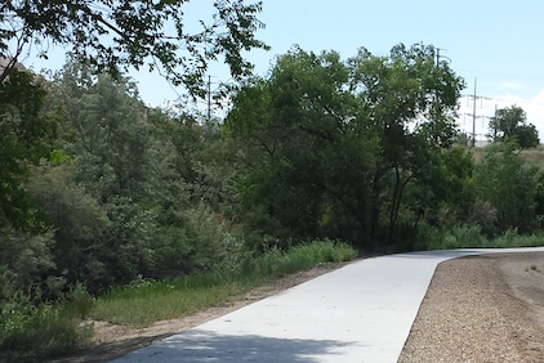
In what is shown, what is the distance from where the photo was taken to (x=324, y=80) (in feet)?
142

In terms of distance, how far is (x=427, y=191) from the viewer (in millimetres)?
47046

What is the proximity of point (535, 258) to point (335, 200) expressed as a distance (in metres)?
9.44

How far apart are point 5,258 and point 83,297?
159 inches

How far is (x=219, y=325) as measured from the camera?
14.8 metres

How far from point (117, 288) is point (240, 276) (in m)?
2.84

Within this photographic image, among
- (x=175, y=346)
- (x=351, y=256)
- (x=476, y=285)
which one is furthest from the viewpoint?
(x=351, y=256)

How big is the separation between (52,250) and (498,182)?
4290 cm

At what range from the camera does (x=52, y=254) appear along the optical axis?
80.5ft

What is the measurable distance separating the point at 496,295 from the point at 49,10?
1096cm

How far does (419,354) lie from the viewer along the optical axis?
11821 millimetres

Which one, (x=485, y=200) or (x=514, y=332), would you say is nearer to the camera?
(x=514, y=332)

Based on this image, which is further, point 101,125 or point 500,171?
point 500,171

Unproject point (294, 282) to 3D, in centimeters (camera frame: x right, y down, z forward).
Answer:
(53, 237, 2369)

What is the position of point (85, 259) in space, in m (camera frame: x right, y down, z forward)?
(-4.67, 1.97, 25.75)

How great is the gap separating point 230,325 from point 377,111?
29.8 m

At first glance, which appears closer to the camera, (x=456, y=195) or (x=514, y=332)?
(x=514, y=332)

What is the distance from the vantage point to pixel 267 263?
27198 millimetres

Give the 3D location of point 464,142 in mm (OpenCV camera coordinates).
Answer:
(10317, -2100, 54166)

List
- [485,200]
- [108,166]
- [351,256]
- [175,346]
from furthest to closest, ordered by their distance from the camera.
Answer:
[485,200] → [351,256] → [108,166] → [175,346]

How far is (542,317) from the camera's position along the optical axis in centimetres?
1757

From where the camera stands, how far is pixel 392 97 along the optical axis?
144 ft

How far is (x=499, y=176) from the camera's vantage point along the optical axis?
208ft
